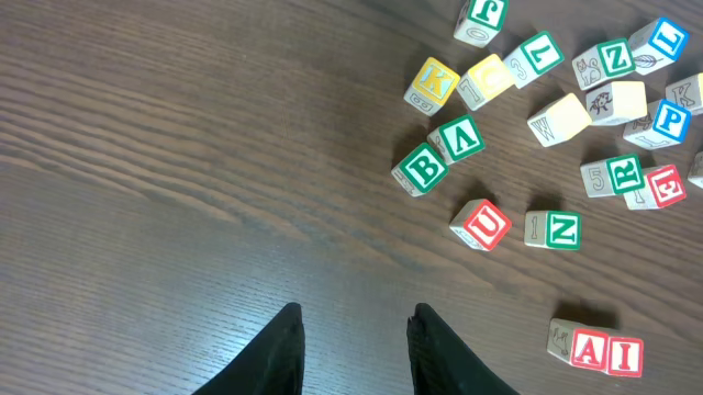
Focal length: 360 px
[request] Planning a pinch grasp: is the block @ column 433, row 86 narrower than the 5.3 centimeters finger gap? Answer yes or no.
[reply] Yes.
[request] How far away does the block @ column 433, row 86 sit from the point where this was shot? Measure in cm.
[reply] Estimated at 28.0 centimeters.
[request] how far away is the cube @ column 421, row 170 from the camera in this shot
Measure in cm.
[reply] It's 27.4 centimeters away.
